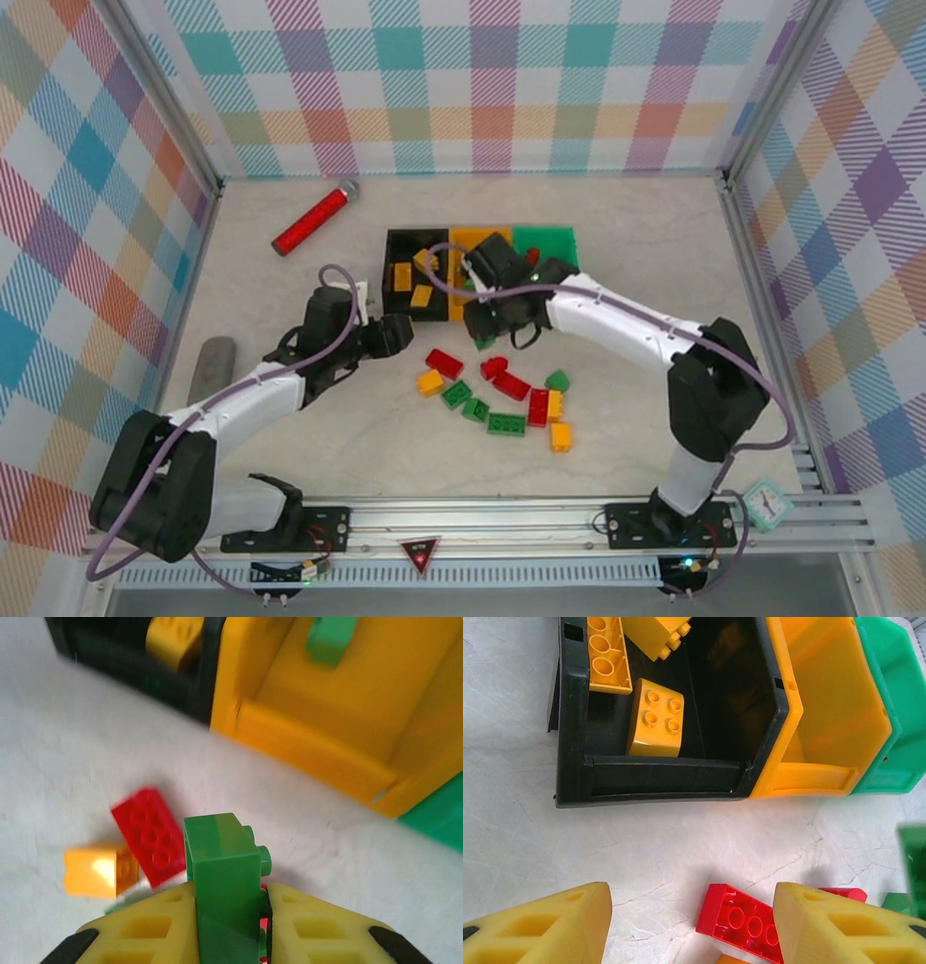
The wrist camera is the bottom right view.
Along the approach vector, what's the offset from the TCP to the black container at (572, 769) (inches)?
2.0 inches
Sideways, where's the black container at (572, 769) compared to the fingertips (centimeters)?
Left 5.3 centimeters
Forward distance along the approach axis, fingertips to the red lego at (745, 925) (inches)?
2.2 inches
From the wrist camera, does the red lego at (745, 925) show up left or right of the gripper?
Right
